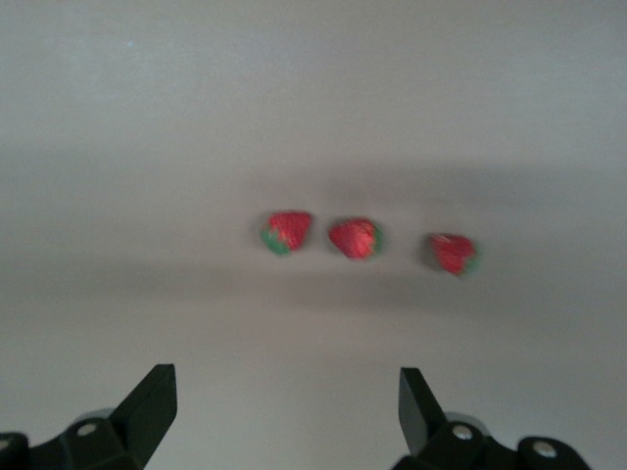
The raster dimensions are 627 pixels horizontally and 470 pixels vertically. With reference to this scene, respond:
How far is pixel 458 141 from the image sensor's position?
272 millimetres

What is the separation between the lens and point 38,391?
13.43 inches

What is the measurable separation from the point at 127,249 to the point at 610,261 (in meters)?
0.385

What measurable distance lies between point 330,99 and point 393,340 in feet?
0.662

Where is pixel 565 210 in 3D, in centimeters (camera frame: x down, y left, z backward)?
(-2.0, -19.1, -28.7)

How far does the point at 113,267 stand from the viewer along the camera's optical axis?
304mm

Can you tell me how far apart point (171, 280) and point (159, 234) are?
0.130 feet

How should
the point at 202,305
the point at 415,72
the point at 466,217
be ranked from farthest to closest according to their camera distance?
the point at 202,305, the point at 466,217, the point at 415,72

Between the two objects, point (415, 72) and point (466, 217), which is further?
point (466, 217)

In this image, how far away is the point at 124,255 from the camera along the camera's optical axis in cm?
30.1

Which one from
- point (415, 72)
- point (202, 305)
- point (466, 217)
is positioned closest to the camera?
point (415, 72)

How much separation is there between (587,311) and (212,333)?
0.315 metres

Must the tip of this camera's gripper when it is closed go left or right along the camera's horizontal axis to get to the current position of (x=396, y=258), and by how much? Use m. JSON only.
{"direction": "right", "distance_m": 0.074}

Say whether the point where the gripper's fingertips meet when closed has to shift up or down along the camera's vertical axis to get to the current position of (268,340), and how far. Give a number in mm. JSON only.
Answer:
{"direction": "down", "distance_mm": 29}

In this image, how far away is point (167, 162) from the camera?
27.8cm

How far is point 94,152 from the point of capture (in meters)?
0.276

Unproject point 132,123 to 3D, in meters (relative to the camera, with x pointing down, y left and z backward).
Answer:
(-0.081, 0.131, -0.270)

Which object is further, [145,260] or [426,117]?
[145,260]

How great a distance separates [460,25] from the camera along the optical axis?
9.80 inches

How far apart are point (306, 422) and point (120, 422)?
270 millimetres

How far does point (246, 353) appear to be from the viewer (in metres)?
0.328

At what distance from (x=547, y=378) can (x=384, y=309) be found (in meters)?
0.163

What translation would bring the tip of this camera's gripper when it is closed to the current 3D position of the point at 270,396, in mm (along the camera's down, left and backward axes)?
(85, 30, -178)

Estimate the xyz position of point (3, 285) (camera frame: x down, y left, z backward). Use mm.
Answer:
(40, 257, -309)

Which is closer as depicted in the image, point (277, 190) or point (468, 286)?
point (277, 190)

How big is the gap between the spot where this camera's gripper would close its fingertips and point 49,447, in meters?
0.087

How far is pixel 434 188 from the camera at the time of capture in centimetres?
28.3
